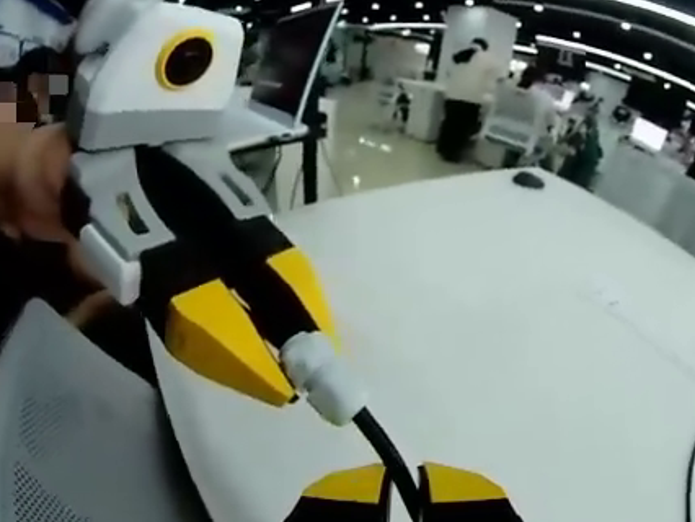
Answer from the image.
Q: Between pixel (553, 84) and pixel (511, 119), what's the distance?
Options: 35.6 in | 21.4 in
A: 35.6 in
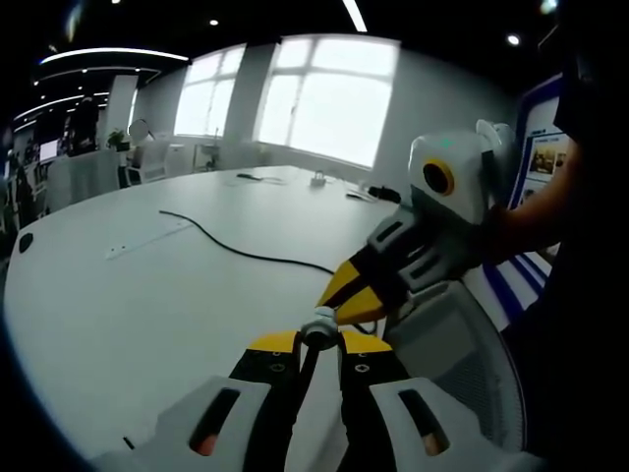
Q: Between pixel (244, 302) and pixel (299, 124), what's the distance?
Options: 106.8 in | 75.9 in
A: 106.8 in
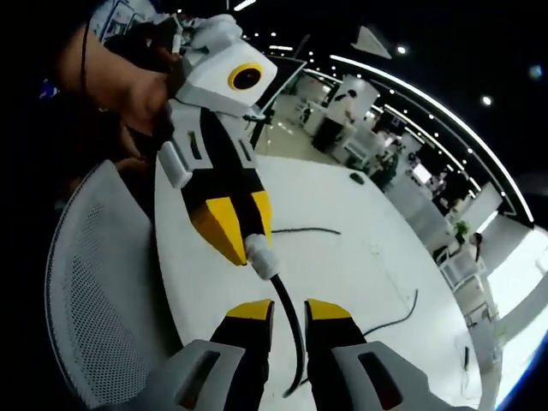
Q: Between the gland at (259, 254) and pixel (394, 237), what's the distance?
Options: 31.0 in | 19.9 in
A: 31.0 in
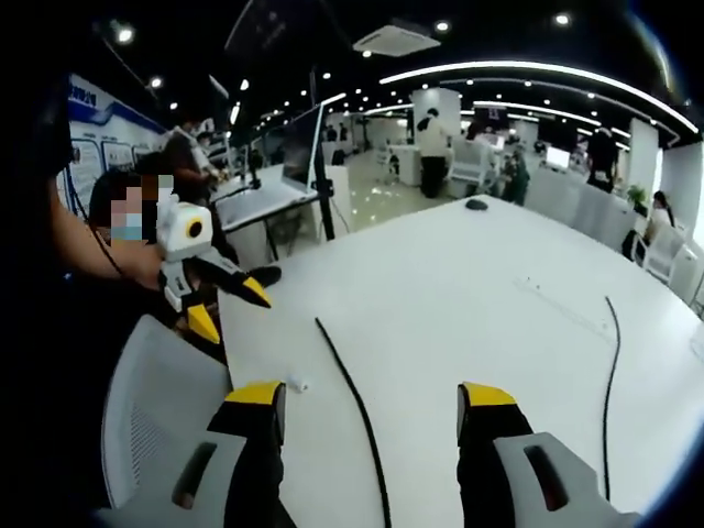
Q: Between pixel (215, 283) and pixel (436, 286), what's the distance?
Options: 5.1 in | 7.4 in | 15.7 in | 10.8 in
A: 15.7 in
